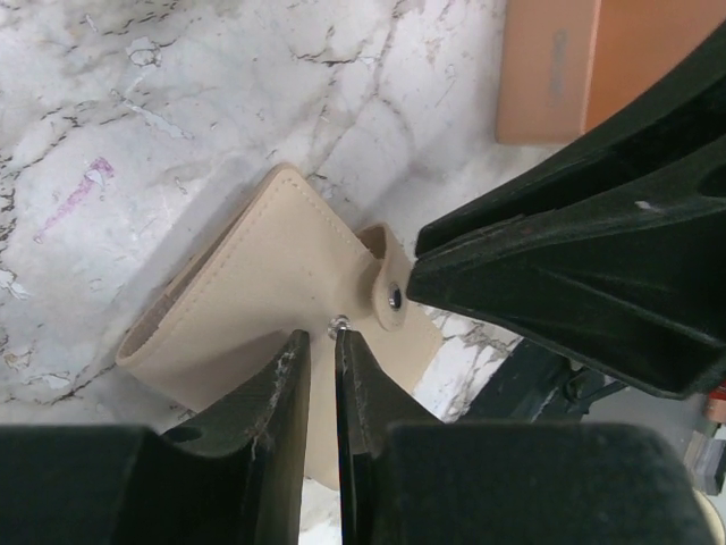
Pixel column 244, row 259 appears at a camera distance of one hundred thirty-seven millimetres.
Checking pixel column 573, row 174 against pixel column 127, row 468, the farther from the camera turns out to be pixel column 573, row 174.
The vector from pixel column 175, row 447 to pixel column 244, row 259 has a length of one hundred millimetres.
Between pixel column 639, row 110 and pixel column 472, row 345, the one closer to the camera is pixel column 639, row 110.
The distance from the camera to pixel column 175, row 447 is forty millimetres.
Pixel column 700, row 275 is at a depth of one hundred twenty-three millimetres.
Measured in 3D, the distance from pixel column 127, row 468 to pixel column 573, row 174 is one hundred twenty-seven millimetres.
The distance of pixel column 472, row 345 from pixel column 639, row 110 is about one hundred sixty-one millimetres.
